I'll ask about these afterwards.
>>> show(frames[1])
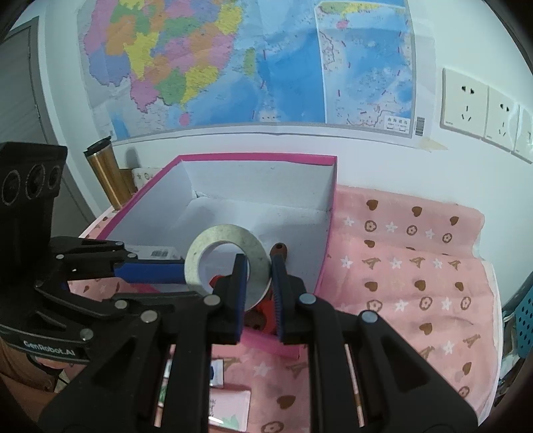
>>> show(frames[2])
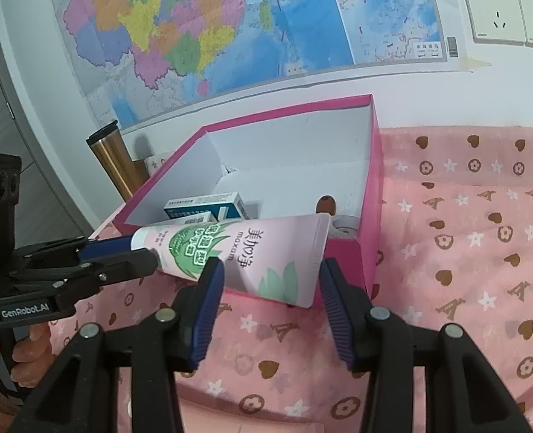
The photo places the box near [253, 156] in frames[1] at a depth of 30.4 cm.
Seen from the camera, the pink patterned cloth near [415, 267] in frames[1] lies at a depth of 22.1 cm.
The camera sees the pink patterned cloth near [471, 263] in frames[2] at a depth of 19.2 cm.
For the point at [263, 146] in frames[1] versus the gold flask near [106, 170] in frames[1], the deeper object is the gold flask near [106, 170] in frames[1].
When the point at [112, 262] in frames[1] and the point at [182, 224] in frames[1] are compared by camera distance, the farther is the point at [182, 224] in frames[1].
